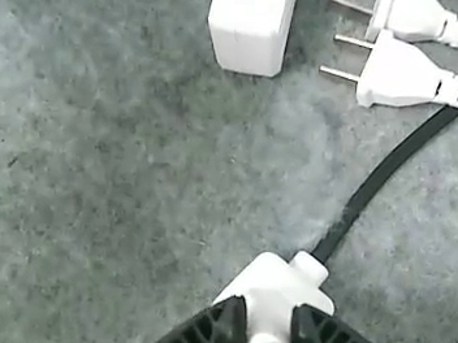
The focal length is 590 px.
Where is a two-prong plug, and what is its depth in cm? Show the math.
Pixel: (398, 78)
Endpoints: (391, 106), (419, 50)
Apparent size = sqrt((419 - 391)^2 + (106 - 50)^2) = 63 px
Physical size: about 1.9 cm
Depth = focal length * physical size / apparent size = 590 * 1.9 / 63 = 17.8 cm
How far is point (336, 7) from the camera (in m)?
0.201
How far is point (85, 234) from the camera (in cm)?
18.5
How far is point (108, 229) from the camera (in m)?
0.186
